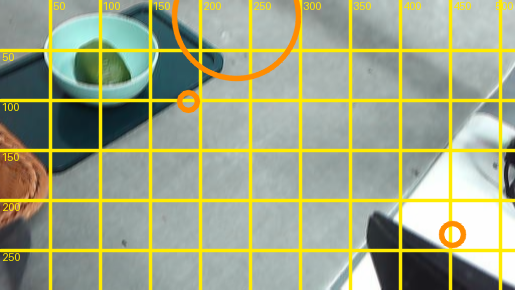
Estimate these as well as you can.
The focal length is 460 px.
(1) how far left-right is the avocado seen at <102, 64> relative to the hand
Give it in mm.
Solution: left: 109
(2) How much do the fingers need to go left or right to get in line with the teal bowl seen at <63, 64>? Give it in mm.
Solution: left: 156
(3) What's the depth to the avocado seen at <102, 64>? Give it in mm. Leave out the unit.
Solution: 501
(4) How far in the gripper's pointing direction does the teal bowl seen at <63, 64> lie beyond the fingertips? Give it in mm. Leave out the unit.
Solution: 401
